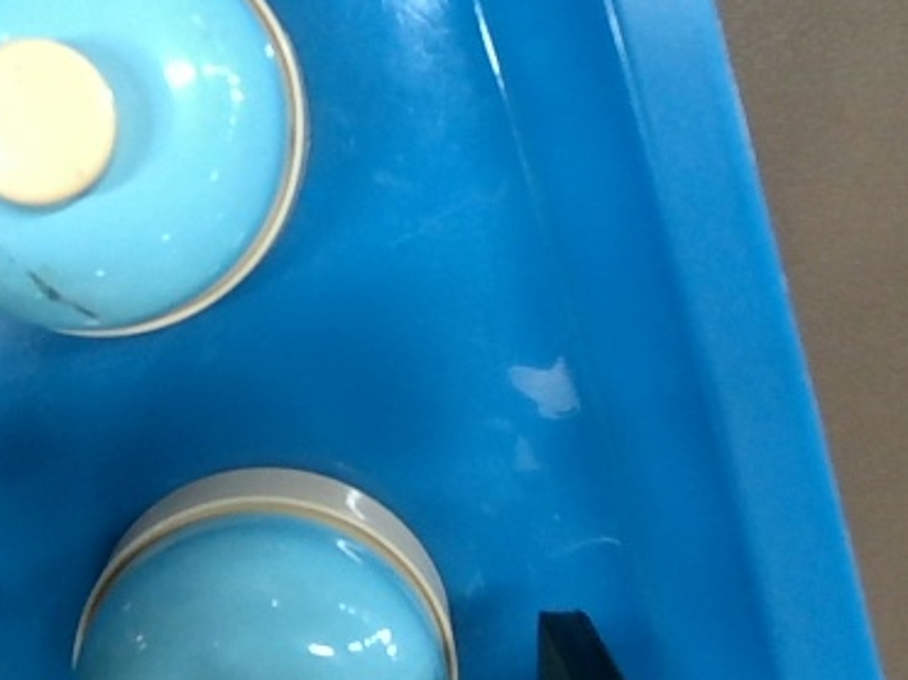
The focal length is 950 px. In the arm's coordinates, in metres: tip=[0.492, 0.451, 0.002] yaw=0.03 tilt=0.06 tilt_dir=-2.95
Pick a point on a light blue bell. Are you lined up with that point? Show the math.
Light blue bell: at (265, 651)
Where the gripper would land: (259, 632)
Gap right in the image: about 0.004 m
Gap up in the image: about 0.014 m
Image right, in the arm's axes = (cos(yaw), sin(yaw)) = (cos(0.03), sin(0.03)) = (1.000, 0.030)
Image up, in the arm's axes = (-sin(yaw), cos(yaw)) = (-0.030, 1.000)
Move = gap right * image right + gap up * image up = 0.004 * (1.000, 0.030) + 0.014 * (-0.030, 1.000) = (0.004, 0.014) m
Target = tip + move = (0.492, 0.451) + (0.004, 0.014) = (0.496, 0.465) m
Length of the move = sqrt(0.004^2 + 0.014^2) = 0.015 m
Lined up (within 0.02 m)? 0.015 < 0.02, so yes
